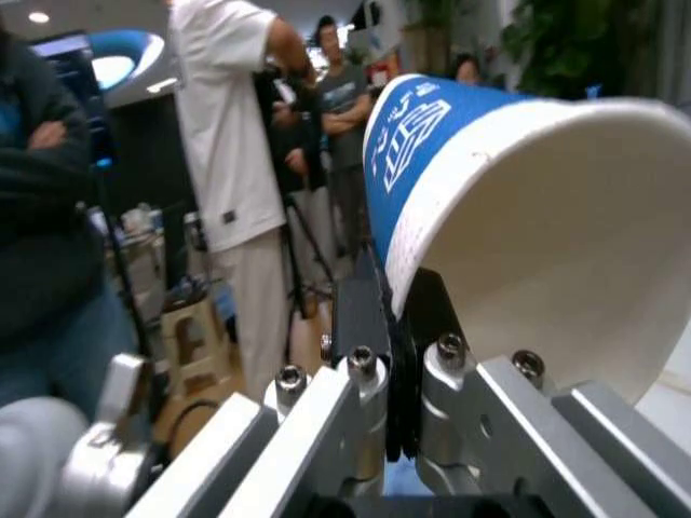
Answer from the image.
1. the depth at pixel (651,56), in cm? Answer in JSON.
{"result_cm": 208.4}
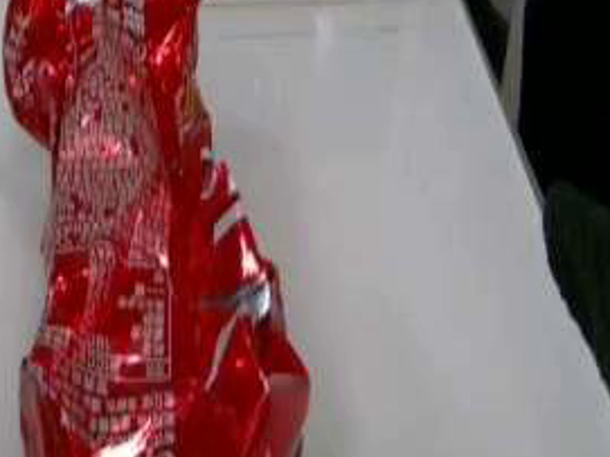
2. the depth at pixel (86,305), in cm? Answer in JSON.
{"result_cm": 12.0}
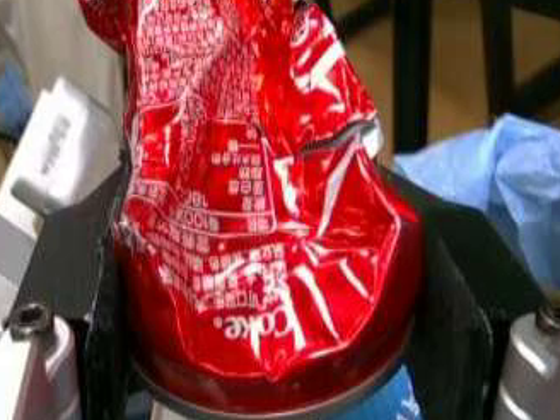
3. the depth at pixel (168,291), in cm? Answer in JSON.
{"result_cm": 10.3}
